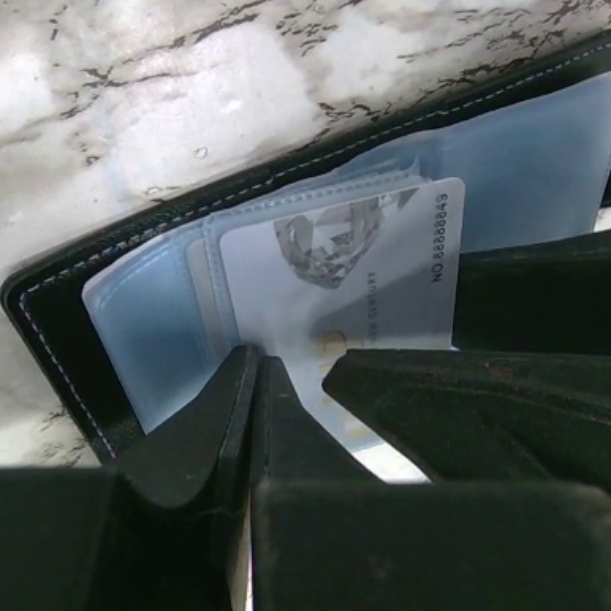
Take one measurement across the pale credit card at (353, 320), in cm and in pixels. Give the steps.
Actual span ≈ 5.2 cm
Opposite edges: (258, 344), (454, 296)
Span in the image = sqrt((454 - 258)^2 + (344 - 296)^2) = 202 px
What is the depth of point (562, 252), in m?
0.141
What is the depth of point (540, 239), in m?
0.174
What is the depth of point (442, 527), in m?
0.031
